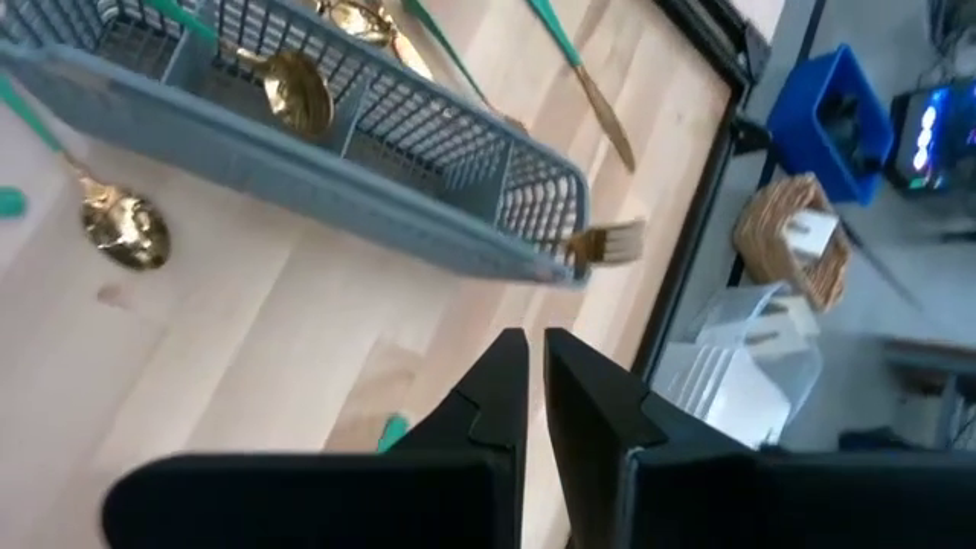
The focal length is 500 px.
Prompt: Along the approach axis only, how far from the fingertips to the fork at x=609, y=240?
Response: Approximately 22.0 centimetres

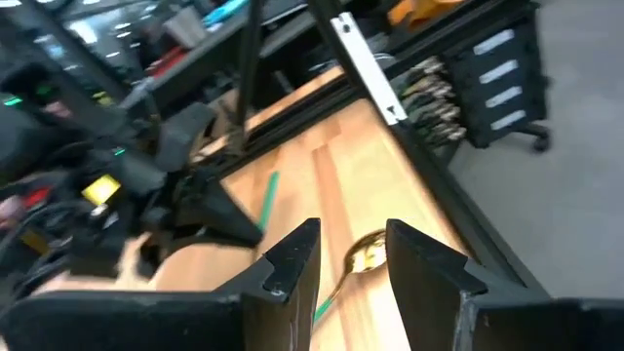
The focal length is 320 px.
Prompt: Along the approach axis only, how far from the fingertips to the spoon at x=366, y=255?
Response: Approximately 10.7 centimetres

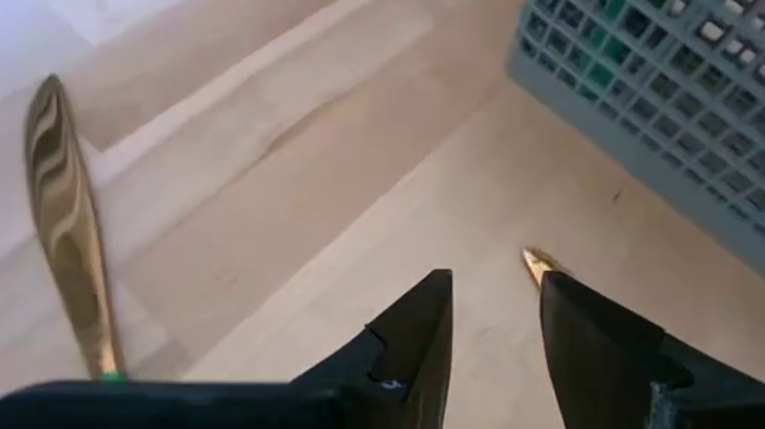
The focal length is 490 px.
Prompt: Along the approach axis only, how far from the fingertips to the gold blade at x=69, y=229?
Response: Approximately 7.2 centimetres

